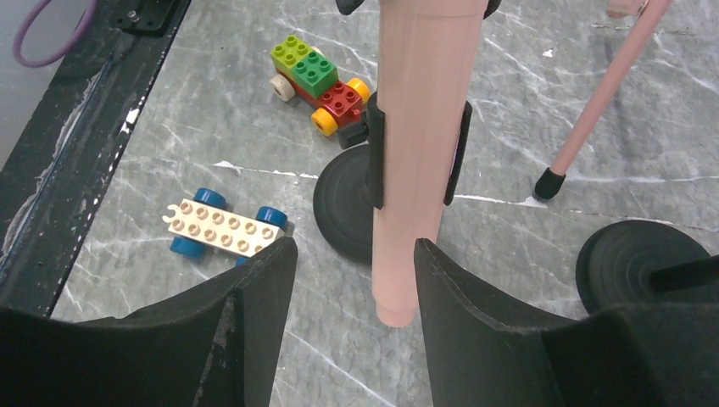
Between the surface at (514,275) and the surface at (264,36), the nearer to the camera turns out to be the surface at (514,275).
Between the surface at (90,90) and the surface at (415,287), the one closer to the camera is the surface at (415,287).
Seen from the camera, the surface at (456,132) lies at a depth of 14 cm.
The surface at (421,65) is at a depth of 12 cm.
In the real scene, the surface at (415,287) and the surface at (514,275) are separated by 16 cm, point to point.
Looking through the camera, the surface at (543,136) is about 36 cm away.
